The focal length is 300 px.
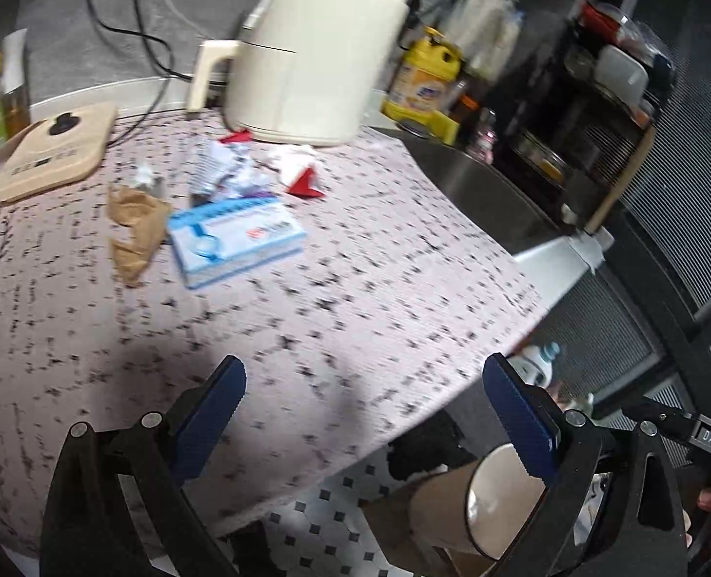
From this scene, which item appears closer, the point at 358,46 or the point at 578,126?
the point at 358,46

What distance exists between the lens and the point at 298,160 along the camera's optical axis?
0.344 m

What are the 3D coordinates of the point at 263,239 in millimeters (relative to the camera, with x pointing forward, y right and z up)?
(221, -70, 37)

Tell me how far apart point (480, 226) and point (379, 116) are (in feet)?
1.253

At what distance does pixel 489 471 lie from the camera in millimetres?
437

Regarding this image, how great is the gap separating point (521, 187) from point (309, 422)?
0.688m

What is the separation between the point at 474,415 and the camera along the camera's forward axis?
1024mm

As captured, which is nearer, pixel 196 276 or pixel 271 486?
pixel 271 486

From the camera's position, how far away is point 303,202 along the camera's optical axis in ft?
0.995

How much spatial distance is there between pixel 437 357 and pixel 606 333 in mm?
831

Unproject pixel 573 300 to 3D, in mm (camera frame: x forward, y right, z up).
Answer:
(750, 669, -46)

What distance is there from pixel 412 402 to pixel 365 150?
1.197 feet

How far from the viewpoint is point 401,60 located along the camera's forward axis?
0.533 m

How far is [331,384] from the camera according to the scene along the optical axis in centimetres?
19.1

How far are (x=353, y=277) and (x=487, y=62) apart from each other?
2.311 ft

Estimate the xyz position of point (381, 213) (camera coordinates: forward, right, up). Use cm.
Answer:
(33.6, 2.9, 8.5)

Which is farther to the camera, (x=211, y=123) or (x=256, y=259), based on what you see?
(x=211, y=123)

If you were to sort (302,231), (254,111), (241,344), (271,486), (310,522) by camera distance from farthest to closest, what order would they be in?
1. (310,522)
2. (254,111)
3. (302,231)
4. (241,344)
5. (271,486)

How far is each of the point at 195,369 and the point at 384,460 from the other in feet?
3.527

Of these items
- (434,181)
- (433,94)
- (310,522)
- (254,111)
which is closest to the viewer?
(254,111)

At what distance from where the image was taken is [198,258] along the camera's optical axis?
0.621 ft

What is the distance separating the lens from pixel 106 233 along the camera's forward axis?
194mm

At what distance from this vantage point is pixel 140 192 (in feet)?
0.625
